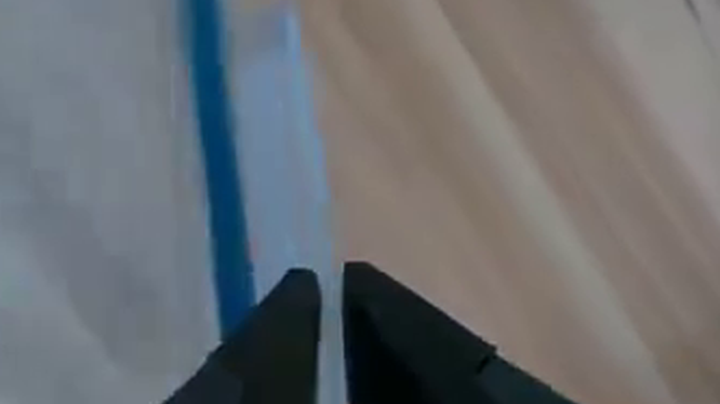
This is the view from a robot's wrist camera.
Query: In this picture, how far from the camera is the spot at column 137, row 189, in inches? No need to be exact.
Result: 7 inches
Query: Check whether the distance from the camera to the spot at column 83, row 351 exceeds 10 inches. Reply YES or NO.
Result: NO
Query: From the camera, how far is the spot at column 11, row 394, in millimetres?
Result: 183 millimetres
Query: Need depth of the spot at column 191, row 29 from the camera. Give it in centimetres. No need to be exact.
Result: 18 centimetres
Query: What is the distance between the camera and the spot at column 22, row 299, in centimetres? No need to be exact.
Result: 18 centimetres
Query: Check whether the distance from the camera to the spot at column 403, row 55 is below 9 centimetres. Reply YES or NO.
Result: NO
